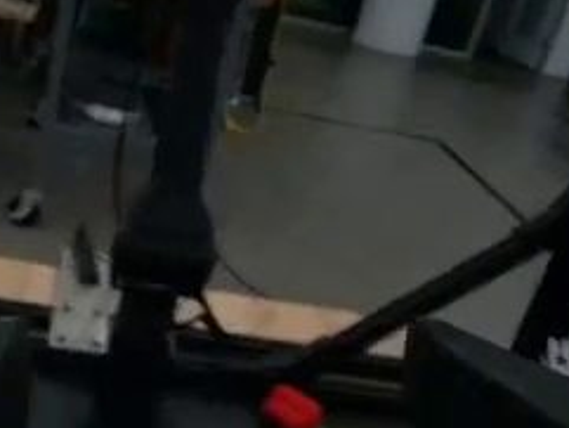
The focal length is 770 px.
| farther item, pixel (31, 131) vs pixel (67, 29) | Pixel (31, 131). |
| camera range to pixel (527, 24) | 6.59m. |
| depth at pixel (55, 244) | 2.62m. |
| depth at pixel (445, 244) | 3.58m. |
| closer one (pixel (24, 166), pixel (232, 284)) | Pixel (232, 284). |
